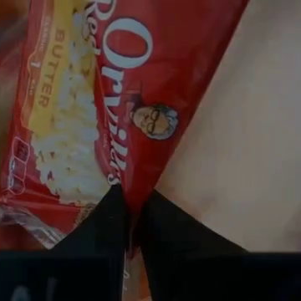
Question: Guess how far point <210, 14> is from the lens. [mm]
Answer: 75 millimeters

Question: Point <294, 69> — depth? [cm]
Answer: 25.9 centimeters

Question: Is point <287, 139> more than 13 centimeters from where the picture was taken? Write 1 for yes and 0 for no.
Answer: 1

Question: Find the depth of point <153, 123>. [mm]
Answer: 83 millimeters

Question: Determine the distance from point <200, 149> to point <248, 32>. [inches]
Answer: 4.4 inches

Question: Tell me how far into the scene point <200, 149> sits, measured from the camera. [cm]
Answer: 26.8 centimeters

